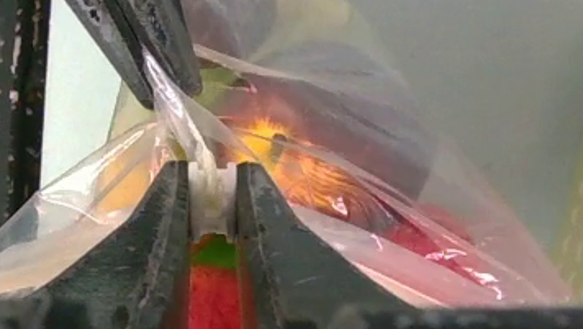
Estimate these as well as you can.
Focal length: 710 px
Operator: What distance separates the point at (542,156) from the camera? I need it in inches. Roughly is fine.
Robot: It's 15 inches away.
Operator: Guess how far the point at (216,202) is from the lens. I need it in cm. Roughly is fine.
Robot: The camera is 13 centimeters from the point at (216,202).
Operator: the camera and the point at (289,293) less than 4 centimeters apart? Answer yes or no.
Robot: No
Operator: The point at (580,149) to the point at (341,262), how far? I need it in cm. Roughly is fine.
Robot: About 32 centimeters, straight-line.
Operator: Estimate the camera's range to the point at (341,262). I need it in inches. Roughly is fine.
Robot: It's about 4 inches away.
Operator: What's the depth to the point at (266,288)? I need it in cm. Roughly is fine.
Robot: Approximately 8 centimeters.
